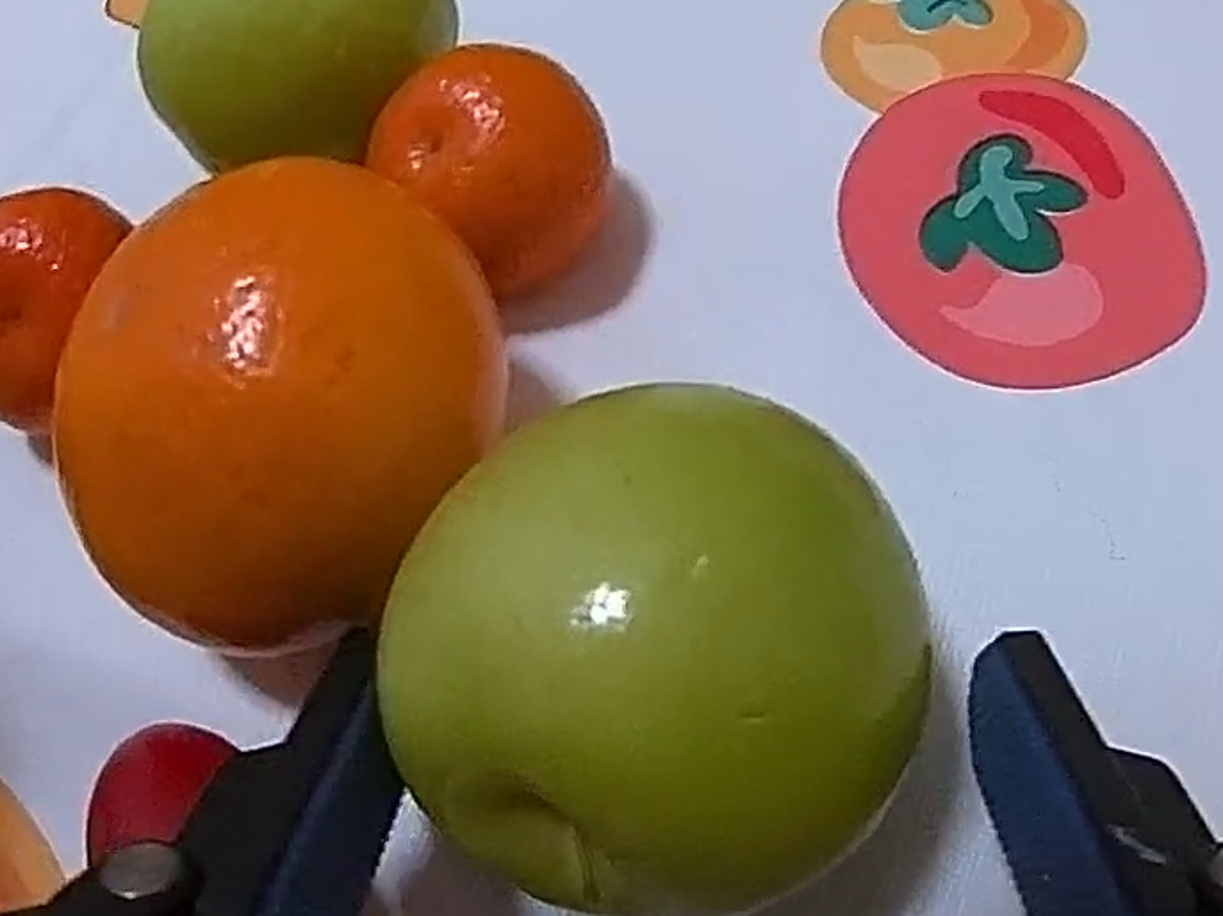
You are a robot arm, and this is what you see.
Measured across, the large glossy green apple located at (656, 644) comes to 5.0 cm.
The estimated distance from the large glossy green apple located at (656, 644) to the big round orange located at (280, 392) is 5.0 cm.
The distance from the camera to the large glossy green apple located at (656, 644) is 8.6 cm.
